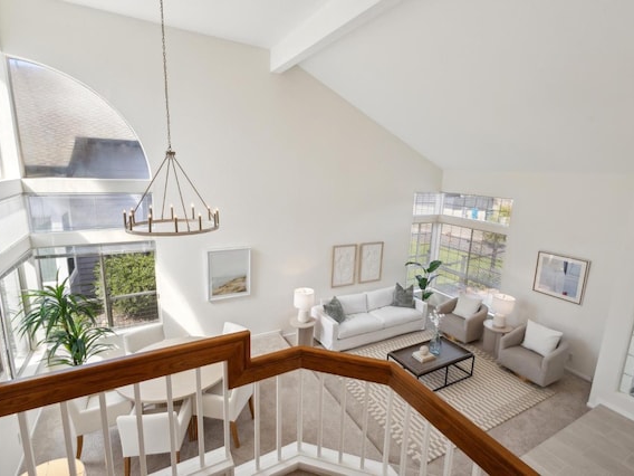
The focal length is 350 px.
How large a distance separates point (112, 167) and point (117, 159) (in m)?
0.13

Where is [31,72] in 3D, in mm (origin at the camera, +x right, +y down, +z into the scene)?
(-3354, -1952, 4193)

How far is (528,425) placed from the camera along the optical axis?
14.6 feet

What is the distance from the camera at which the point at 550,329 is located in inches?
220

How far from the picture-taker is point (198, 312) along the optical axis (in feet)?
18.3

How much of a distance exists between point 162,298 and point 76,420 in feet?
6.88

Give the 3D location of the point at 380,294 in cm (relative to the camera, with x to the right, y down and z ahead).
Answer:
(125, 111, 693)

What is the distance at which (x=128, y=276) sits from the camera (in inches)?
202

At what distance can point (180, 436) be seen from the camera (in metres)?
3.35

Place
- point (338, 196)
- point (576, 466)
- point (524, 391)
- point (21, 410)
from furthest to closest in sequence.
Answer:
point (338, 196) > point (524, 391) > point (576, 466) > point (21, 410)

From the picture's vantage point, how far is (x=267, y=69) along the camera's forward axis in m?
5.39

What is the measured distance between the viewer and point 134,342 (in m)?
4.60

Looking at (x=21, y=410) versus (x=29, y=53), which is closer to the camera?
(x=21, y=410)

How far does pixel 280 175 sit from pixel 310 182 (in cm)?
59

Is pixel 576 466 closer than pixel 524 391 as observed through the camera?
Yes

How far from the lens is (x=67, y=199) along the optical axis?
15.1 feet

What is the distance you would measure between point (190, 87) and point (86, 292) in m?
3.18

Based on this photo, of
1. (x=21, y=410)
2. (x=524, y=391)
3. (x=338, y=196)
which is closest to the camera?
(x=21, y=410)

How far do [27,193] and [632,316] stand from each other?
7670mm

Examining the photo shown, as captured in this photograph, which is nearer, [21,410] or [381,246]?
[21,410]

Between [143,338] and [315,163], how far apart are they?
3752mm

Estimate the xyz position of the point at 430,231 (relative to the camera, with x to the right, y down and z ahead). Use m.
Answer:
(2.61, -0.14, 8.02)

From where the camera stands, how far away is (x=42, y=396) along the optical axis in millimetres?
1301
